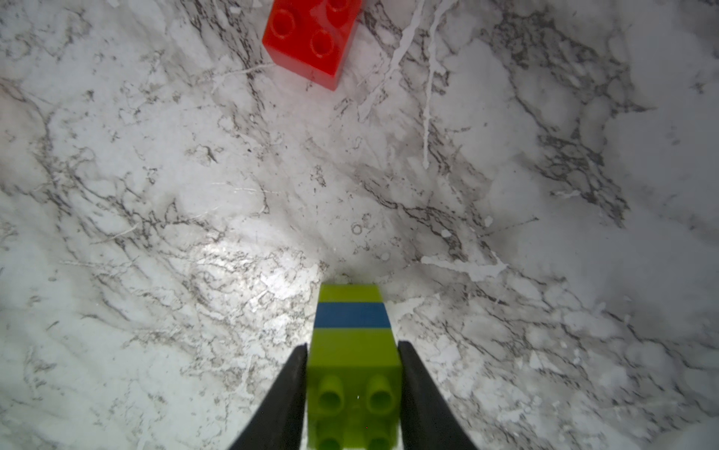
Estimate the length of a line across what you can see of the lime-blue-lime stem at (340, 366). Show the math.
Physical size ≈ 3.0 cm
Edge pixels: (307, 366), (401, 366)
Size in the image = 401 - 307 = 94 px
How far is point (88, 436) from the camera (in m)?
0.148
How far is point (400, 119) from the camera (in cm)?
12.7
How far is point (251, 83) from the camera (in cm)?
12.2
